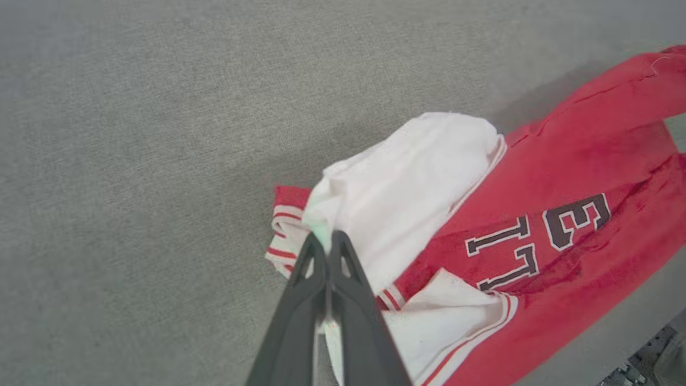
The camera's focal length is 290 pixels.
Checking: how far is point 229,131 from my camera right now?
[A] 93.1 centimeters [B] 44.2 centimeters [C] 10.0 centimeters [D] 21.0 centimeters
D
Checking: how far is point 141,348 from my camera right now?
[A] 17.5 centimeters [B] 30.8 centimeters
A
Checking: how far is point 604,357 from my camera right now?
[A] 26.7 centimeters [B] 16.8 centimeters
A
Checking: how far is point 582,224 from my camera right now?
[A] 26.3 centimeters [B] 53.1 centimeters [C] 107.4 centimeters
A
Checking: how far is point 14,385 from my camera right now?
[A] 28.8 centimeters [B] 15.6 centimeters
B
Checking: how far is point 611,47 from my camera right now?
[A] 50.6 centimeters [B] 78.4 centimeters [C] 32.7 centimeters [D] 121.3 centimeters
C
